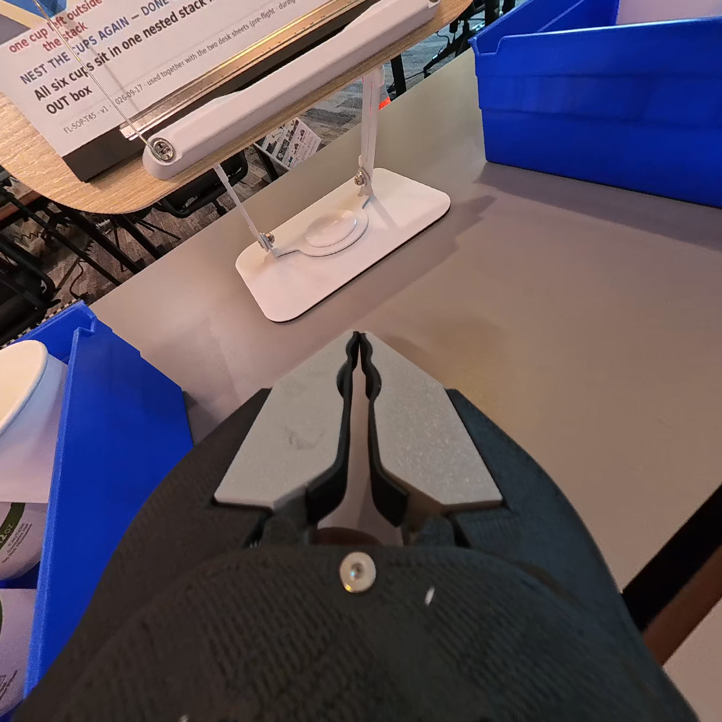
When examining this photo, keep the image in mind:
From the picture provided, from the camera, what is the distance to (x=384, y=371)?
0.338 ft

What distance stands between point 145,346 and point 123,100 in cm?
24.4

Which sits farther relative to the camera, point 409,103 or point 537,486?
point 409,103

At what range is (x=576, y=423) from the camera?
0.17m

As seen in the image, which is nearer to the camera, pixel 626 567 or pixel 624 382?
pixel 626 567

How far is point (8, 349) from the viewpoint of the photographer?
0.597 feet

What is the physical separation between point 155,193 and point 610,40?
0.998 feet

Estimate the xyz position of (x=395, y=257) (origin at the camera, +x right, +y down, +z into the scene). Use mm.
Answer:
(34, -100, 295)

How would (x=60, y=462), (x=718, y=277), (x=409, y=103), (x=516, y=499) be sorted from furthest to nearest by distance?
1. (x=409, y=103)
2. (x=718, y=277)
3. (x=60, y=462)
4. (x=516, y=499)

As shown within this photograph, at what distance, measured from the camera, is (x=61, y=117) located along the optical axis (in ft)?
0.54

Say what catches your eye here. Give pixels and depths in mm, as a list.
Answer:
- white flat-based document stand (343, 246): 317 mm

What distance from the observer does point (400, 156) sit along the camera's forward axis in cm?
40.1

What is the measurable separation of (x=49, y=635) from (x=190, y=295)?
349 millimetres

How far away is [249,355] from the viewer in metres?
0.28

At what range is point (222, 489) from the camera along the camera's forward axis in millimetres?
66

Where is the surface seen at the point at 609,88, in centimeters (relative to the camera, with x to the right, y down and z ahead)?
(17.3, -19.0, 21.1)

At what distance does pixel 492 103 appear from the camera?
11.07 inches

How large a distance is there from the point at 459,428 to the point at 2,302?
6.829 ft
